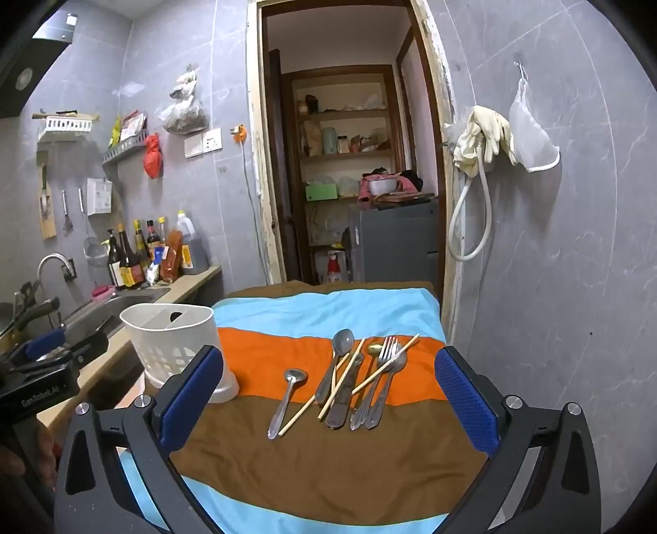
What depth does the camera see the larger spoon at <336, 361> at, in cm? 37.3 cm
Quick one: how much further out is the brass-coloured spoon at <375, 350> than the lone steel spoon at <287, 394>, in cm? 8.6 cm
How far away does the fork at <363, 409> sit from the point where this was shot, in cm? 27.6 cm
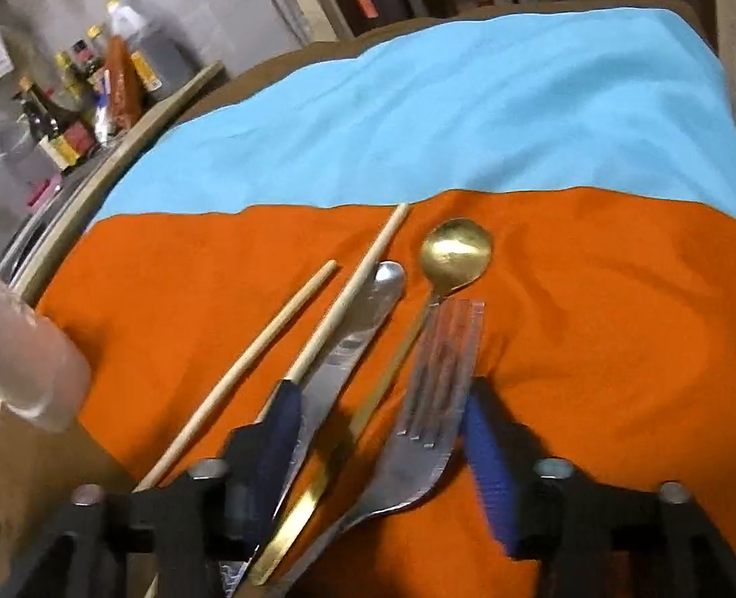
What depth does the camera see the gold spoon at <454, 251> at, in cm? 14.6 cm
Quick one: how much further out is pixel <537, 156> than the silver fork at <433, 400>, in cm? 3.8 cm
How far away does the table knife at <358, 333> sit from the point where this was shot, in cm? 14.8 cm
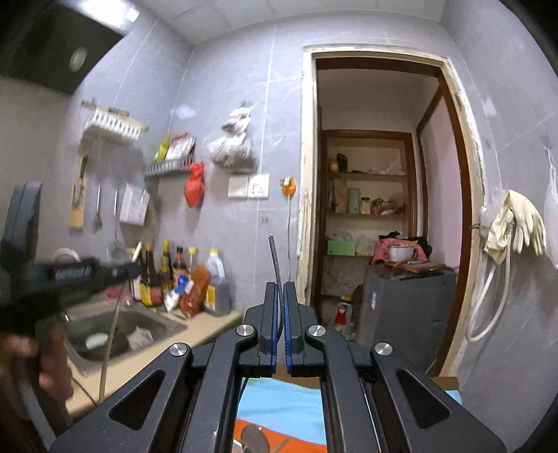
What depth does the camera see pixel <340, 240> at, in cm? 184.6 cm
How far away does pixel <251, 140> sit from the point where this was shot, in cm? 81.9 cm
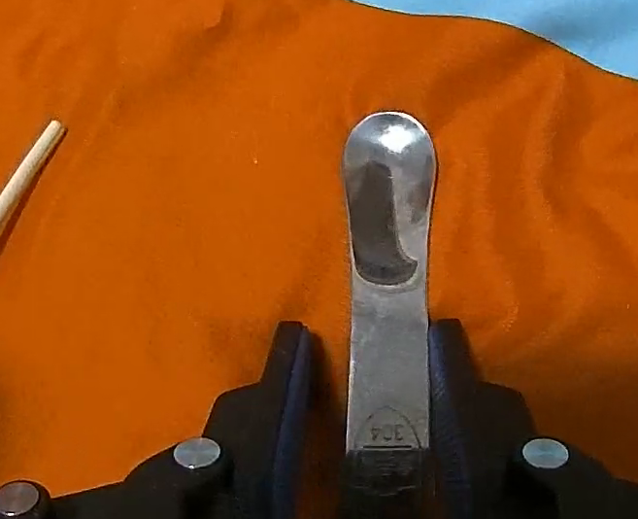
What depth does the camera see the cloth at <607, 221> at, in cm? 12.3 cm
How far away does the steel spoon at <386, 241> sit from the point where this was shot, in cm? 12.5 cm
